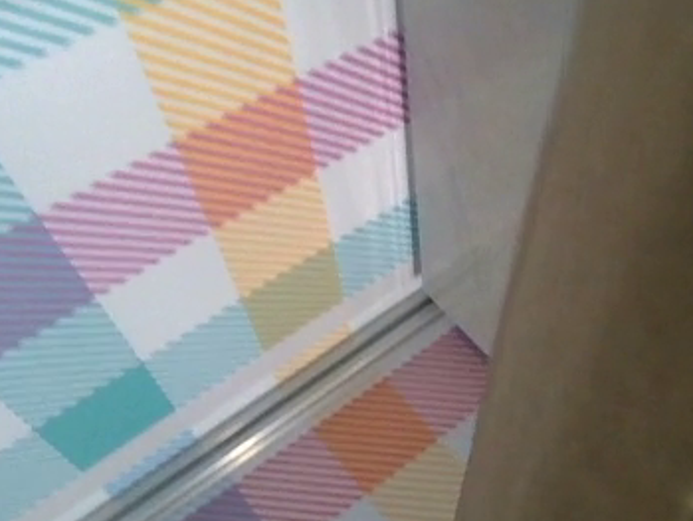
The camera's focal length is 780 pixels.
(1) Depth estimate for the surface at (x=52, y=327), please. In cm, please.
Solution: 52.9 cm
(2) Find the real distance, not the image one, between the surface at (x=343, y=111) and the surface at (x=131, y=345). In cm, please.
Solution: 22.9 cm
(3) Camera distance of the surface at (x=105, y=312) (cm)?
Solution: 54.9 cm
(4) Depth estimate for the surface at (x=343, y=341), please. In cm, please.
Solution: 77.0 cm
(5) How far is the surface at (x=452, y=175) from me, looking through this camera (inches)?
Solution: 22.6 in
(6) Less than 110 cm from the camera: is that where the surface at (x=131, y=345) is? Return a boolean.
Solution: True
